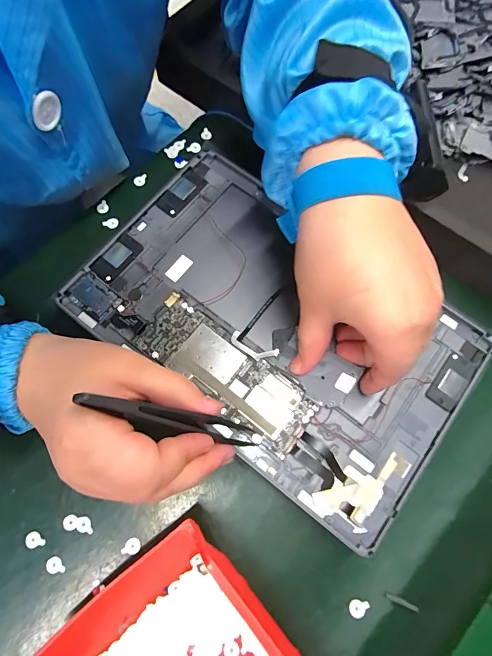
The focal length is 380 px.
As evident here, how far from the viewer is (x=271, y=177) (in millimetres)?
232

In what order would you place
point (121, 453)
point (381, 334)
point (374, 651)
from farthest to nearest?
point (374, 651) → point (381, 334) → point (121, 453)

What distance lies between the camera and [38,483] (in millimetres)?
245

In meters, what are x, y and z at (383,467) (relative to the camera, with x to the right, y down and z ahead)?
(0.085, 0.087, 0.237)

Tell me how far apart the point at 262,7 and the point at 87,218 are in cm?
18.7

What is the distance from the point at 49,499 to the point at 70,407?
0.388ft

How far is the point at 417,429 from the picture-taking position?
24.4 cm

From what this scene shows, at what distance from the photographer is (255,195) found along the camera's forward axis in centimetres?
29.4

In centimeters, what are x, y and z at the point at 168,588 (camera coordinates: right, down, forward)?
(-4.6, 15.5, 22.3)

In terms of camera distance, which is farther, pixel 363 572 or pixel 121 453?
pixel 363 572

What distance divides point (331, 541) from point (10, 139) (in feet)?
1.032

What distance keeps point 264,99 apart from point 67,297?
18.4 centimetres

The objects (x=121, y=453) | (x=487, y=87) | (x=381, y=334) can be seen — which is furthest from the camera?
(x=487, y=87)

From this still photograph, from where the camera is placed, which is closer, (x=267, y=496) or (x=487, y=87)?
(x=267, y=496)

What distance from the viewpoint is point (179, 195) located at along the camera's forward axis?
0.289m

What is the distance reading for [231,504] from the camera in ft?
0.816

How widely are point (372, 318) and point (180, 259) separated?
0.148 meters

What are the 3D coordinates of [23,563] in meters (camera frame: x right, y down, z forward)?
(-0.139, 0.146, 0.230)

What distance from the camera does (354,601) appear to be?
233 millimetres

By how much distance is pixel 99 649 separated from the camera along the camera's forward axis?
211 millimetres

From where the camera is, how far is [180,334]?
0.256 m

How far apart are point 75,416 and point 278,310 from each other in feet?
0.496

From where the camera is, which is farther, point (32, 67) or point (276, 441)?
point (276, 441)
